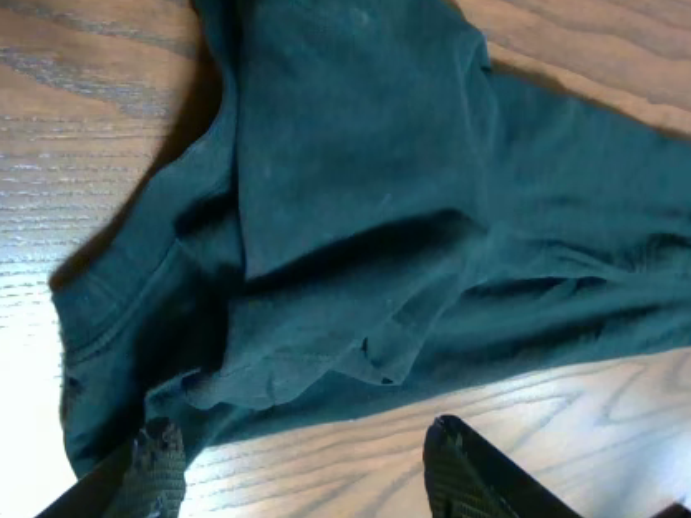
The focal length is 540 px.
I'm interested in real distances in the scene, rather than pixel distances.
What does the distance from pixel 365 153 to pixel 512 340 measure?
0.572 feet

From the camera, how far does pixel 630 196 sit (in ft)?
1.132

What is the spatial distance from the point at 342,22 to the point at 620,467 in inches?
18.24

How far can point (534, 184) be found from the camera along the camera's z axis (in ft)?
0.918

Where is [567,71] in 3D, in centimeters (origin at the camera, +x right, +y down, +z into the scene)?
(11.2, -9.5, 27.9)

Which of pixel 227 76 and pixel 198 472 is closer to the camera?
pixel 227 76

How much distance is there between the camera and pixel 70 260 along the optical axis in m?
0.170

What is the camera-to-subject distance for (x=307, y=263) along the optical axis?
0.206 metres

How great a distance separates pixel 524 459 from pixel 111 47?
360 mm

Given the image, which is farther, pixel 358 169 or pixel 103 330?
pixel 358 169

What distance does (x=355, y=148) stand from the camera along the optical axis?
0.668 ft

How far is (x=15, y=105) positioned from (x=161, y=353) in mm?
93

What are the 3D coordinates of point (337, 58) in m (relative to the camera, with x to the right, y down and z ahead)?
(-0.003, -0.071, 0.190)

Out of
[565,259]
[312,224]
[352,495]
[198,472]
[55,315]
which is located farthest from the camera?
[565,259]

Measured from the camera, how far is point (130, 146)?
169mm

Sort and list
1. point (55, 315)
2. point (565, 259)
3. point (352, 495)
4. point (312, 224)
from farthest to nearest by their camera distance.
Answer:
point (565, 259) → point (352, 495) → point (312, 224) → point (55, 315)

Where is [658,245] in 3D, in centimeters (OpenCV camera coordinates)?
(21.2, -0.9, 38.0)

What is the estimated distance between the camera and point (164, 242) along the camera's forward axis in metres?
0.183

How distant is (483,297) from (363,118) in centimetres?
13.7

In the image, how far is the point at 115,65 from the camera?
0.159 meters

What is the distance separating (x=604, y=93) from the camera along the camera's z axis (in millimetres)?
302

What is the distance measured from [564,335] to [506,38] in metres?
0.192
